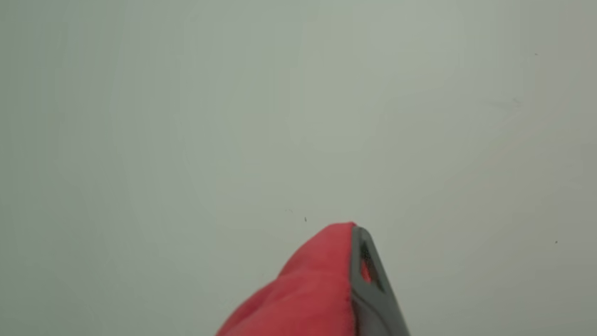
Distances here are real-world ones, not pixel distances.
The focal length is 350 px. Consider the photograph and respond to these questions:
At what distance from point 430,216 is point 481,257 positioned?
0.144 m

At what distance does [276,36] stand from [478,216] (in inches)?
20.56

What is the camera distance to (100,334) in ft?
2.227

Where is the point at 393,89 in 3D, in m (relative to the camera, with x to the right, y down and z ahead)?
(0.182, -0.150, 0.672)

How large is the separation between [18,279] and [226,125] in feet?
1.570

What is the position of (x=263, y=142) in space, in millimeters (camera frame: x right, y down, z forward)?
(-63, -46, 681)

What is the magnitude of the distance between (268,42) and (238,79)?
0.086 meters

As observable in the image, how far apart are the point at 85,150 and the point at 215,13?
0.337 meters

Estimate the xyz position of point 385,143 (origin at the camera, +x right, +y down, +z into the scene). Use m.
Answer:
(0.169, -0.049, 0.673)

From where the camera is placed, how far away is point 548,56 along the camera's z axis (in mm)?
658

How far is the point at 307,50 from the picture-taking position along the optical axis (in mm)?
678

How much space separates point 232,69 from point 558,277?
0.788 meters

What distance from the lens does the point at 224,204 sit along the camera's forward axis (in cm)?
68.1

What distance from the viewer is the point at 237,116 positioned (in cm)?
68.3

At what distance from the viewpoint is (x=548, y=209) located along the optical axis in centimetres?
65.4

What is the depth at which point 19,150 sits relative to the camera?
0.692 m

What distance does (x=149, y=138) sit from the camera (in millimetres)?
687

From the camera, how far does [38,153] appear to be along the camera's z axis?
691mm
